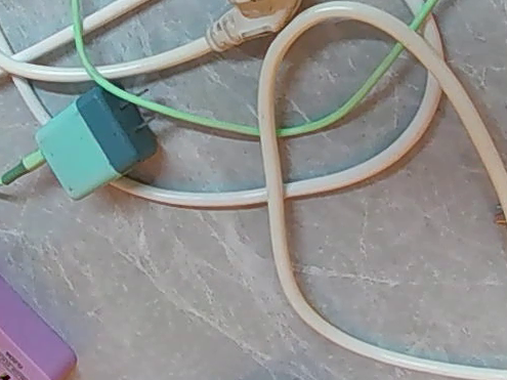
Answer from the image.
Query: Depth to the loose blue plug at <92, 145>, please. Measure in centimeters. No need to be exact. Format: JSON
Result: {"estimate_cm": 32}
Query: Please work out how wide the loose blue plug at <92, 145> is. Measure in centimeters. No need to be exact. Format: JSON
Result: {"estimate_cm": 5}
